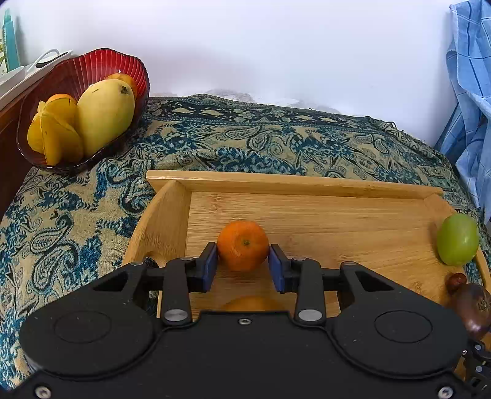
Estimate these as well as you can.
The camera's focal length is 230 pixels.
(1) For someone standing in front of the camera and facing it, is the mango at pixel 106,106 to their right or left?
Solution: right
(2) Pulled directly away from the camera, would the big orange at pixel 242,244 lead the way ahead of the mango?
Solution: no
(3) If x increases rightward in the image, is the image x of the big orange at pixel 242,244 minus the image x of the mango positive or negative?
Solution: positive
(4) Reading the picture as a north-up map, is the big orange at pixel 242,244 further north than the mango?
Solution: no
